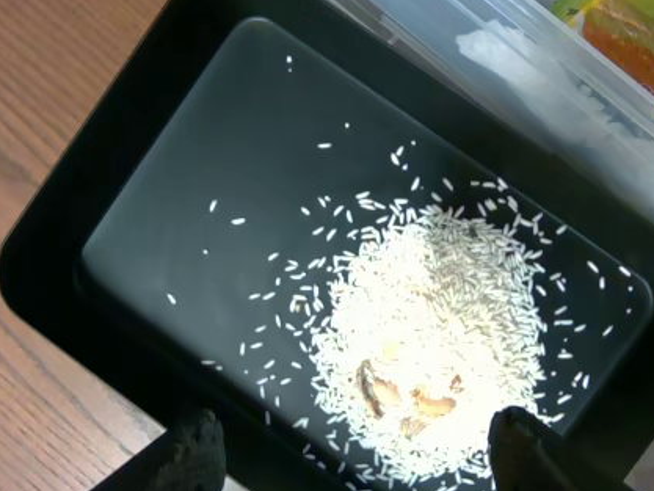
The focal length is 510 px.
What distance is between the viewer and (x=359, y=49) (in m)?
0.230

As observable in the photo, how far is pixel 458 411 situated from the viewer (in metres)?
0.238

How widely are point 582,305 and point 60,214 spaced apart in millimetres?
248

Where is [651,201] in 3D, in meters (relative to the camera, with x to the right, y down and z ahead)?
(0.145, -0.020, 0.219)

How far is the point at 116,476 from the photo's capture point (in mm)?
67

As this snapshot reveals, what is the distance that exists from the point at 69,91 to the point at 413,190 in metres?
0.185

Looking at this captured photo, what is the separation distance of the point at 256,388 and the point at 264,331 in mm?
28

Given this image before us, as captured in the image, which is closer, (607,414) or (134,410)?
(607,414)

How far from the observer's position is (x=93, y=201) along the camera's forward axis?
252 millimetres

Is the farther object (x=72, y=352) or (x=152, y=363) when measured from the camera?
(x=152, y=363)

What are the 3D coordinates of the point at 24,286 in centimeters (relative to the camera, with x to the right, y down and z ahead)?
(-13.7, 1.9, 23.6)

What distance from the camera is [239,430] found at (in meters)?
0.245

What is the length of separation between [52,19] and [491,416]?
0.987ft

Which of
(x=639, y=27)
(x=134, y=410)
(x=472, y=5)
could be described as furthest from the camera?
(x=134, y=410)

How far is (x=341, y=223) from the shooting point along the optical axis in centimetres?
25.0

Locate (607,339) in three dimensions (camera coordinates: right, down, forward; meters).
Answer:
(0.134, 0.045, 0.235)

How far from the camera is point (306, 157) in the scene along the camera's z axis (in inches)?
9.95

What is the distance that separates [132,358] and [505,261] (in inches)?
7.32

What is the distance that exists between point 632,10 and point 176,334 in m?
0.260

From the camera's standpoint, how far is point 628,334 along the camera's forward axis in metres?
0.234

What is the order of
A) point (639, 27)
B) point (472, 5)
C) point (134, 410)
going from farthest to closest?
1. point (134, 410)
2. point (639, 27)
3. point (472, 5)

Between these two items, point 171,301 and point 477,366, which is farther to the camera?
point 171,301

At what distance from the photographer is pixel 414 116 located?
245 mm
